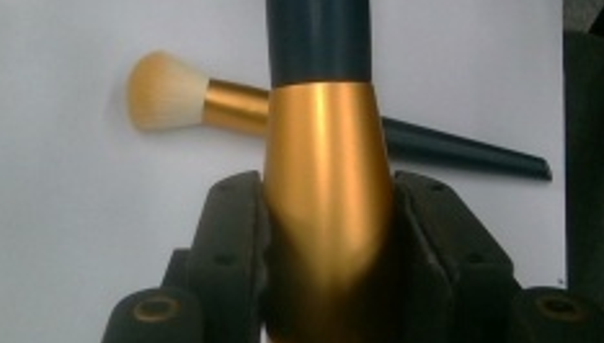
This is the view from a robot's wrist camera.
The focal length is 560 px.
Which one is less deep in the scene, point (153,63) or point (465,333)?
point (465,333)

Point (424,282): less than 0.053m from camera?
no

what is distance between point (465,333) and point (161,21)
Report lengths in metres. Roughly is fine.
0.21m

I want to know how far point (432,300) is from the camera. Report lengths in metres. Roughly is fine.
0.07m

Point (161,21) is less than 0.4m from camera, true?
yes

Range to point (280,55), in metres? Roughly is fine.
0.08m

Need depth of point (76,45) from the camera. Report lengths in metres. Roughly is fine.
0.23m

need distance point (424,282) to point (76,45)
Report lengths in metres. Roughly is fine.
0.21m

